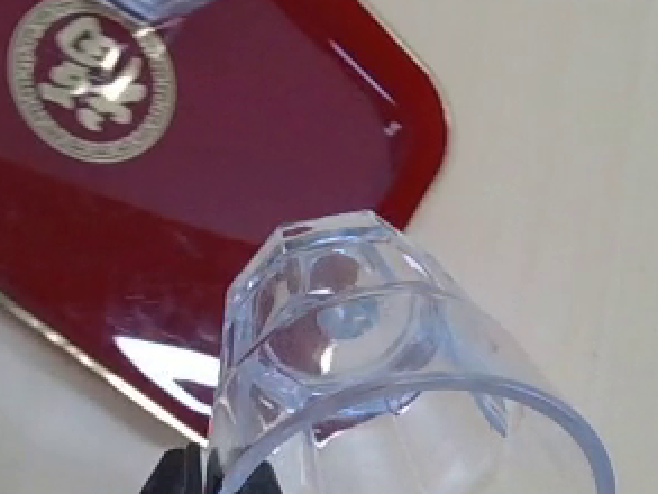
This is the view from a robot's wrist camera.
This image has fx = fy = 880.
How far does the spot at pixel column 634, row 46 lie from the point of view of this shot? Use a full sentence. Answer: From the viewpoint of this photo, the spot at pixel column 634, row 46 is 437 millimetres away.
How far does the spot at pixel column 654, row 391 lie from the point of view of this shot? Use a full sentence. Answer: From the viewpoint of this photo, the spot at pixel column 654, row 391 is 421 millimetres away.
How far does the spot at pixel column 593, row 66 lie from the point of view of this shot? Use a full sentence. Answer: From the viewpoint of this photo, the spot at pixel column 593, row 66 is 421 millimetres away.
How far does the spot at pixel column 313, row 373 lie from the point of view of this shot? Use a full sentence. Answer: From the viewpoint of this photo, the spot at pixel column 313, row 373 is 139 millimetres away.
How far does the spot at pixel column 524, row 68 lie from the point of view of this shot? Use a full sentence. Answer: From the viewpoint of this photo, the spot at pixel column 524, row 68 is 397 millimetres away.
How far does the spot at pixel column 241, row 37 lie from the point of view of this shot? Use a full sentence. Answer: From the viewpoint of this photo, the spot at pixel column 241, row 37 is 322 millimetres away.
